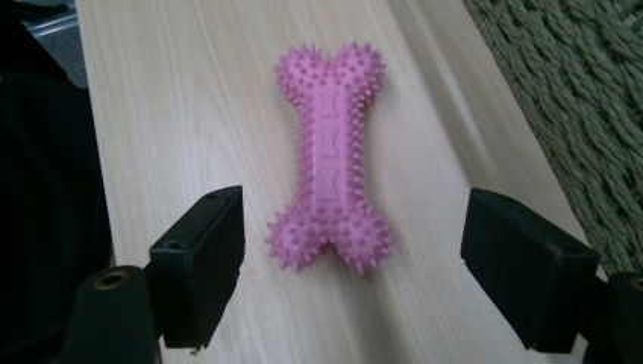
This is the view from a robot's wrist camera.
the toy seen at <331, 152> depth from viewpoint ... 0.154 m.
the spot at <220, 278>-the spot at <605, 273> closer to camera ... The spot at <220, 278>.
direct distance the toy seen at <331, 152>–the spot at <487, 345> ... 0.116 m.
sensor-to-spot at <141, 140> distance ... 0.198 m.
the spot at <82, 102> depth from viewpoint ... 0.304 m.
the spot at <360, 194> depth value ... 0.152 m.
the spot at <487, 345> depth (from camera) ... 0.153 m.
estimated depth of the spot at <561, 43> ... 0.144 m.
